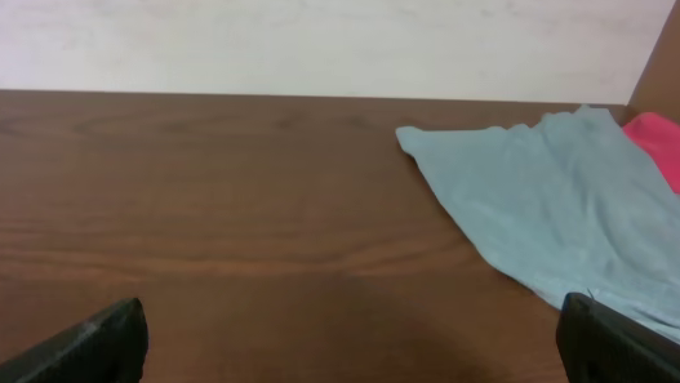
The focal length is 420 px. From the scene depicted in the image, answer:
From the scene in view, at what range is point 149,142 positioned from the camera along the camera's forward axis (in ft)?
1.529

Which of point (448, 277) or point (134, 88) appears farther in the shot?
point (134, 88)

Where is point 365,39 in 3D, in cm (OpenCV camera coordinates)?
(3.4, -20.1, 54.4)

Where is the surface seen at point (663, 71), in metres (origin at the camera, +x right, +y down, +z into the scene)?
(0.439, -0.163, 0.548)

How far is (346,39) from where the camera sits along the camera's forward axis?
1.781 feet

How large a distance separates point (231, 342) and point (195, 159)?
230 millimetres

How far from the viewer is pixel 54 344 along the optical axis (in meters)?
0.072

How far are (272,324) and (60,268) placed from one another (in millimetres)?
168

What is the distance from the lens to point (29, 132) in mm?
469

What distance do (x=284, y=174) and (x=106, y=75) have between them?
31.6cm

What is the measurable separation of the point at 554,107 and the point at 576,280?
35.2 cm

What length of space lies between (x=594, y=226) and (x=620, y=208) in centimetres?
3.4

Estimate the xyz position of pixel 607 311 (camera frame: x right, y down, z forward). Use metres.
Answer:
(0.052, 0.023, 0.081)

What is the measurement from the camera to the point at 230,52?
0.547m

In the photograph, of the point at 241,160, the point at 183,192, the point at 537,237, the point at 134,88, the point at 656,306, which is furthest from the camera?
the point at 134,88

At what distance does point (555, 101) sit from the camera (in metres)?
0.604

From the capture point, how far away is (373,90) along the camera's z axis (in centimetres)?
58.6

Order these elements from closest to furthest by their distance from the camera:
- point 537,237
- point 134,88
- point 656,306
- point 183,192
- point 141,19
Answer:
point 656,306, point 537,237, point 183,192, point 141,19, point 134,88

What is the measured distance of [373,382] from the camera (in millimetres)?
259

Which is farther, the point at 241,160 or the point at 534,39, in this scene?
the point at 534,39

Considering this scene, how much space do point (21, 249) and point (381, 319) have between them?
281 millimetres

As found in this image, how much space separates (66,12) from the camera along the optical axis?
0.509 meters

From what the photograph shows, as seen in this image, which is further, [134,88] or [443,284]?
[134,88]
